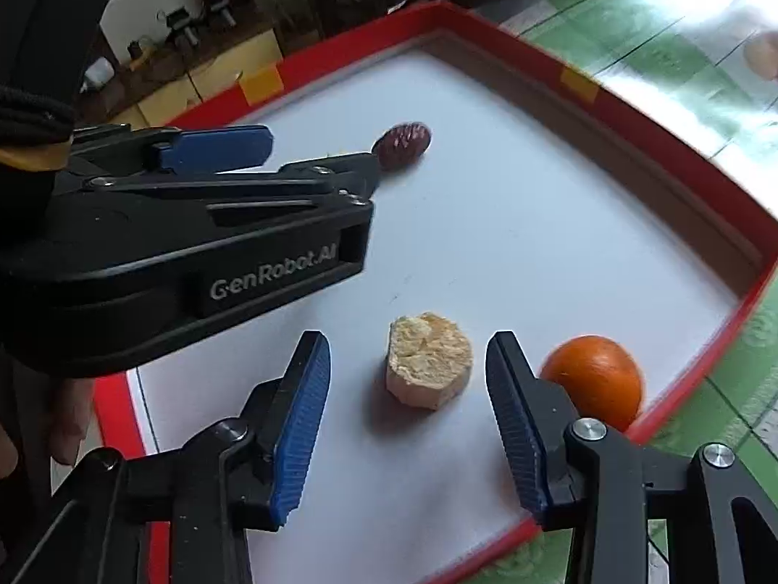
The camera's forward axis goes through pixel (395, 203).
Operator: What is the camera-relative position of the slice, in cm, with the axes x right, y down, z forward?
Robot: 1.0, 3.8, 13.8
